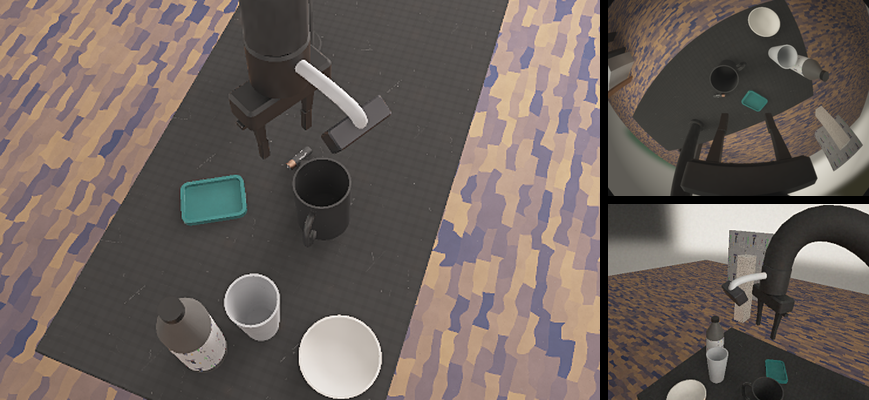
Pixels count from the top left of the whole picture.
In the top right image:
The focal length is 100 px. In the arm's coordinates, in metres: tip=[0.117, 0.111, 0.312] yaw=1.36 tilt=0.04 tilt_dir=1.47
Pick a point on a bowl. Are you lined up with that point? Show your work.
Bowl: pixel (764, 21)
Spot straight below the gripper: (739, 70)
Offset right in the picture ≈ 0.091 m
Offset up in the picture ≈ 0.196 m
Picture right, in the arm's axes = (cos(yaw), sin(yaw)) = (cos(1.36), sin(1.36)) = (0.209, 0.978)
Picture up, in the arm's axes = (-sin(yaw), cos(yaw)) = (-0.978, 0.209)
Move = offset right × picture right + offset up × picture up = 0.091 × (0.209, 0.978) + 0.196 × (-0.978, 0.209) = (-0.173, 0.130) m
Target = tip + move = (0.117, 0.111) + (-0.173, 0.130) = (-0.056, 0.241) m
Length of the move = √((-0.173)² + 0.130²) = 0.216 m
Lined up (within 0.02 m)? 0.216 ≥ 0.02, so no
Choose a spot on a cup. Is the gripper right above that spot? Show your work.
Cup: pixel (784, 56)
Spot straight below the gripper: (739, 70)
Offset right in the picture ≈ 0.163 m
Offset up in the picture ≈ 0.069 m
Picture right, in the arm's axes = (cos(yaw), sin(yaw)) = (cos(1.36), sin(1.36)) = (0.209, 0.978)
Picture up, in the arm's axes = (-sin(yaw), cos(yaw)) = (-0.978, 0.209)
Move = offset right × picture right + offset up × picture up = 0.163 × (0.209, 0.978) + 0.069 × (-0.978, 0.209) = (-0.033, 0.174) m
Target = tip + move = (0.117, 0.111) + (-0.033, 0.174) = (0.084, 0.285) m
Length of the move = √((-0.033)² + 0.174²) = 0.177 m
Lined up (within 0.02 m)? 0.177 ≥ 0.02, so no
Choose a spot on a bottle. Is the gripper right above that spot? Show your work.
Bottle: pixel (809, 69)
Spot straight below the gripper: (739, 70)
Offset right in the picture ≈ 0.199 m
Offset up in the picture ≈ 0.053 m
Picture right, in the arm's axes = (cos(yaw), sin(yaw)) = (cos(1.36), sin(1.36)) = (0.209, 0.978)
Picture up, in the arm's axes = (-sin(yaw), cos(yaw)) = (-0.978, 0.209)
Move = offset right × picture right + offset up × picture up = 0.199 × (0.209, 0.978) + 0.053 × (-0.978, 0.209) = (-0.010, 0.206) m
Target = tip + move = (0.117, 0.111) + (-0.010, 0.206) = (0.107, 0.317) m
Length of the move = √((-0.010)² + 0.206²) = 0.206 m
Lined up (within 0.02 m)? 0.206 ≥ 0.02, so no
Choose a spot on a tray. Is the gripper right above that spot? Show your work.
Tray: pixel (754, 100)
Spot straight below the gripper: (739, 70)
Offset right in the picture ≈ 0.067 m
Offset up in the picture ≈ -0.143 m
Picture right, in the arm's axes = (cos(yaw), sin(yaw)) = (cos(1.36), sin(1.36)) = (0.209, 0.978)
Picture up, in the arm's axes = (-sin(yaw), cos(yaw)) = (-0.978, 0.209)
Move = offset right × picture right + offset up × picture up = 0.067 × (0.209, 0.978) + (-0.143) × (-0.978, 0.209) = (0.154, 0.036) m
Target = tip + move = (0.117, 0.111) + (0.154, 0.036) = (0.271, 0.147) m
Length of the move = √(0.154² + 0.036²) = 0.158 m
Lined up (within 0.02 m)? 0.158 ≥ 0.02, so no
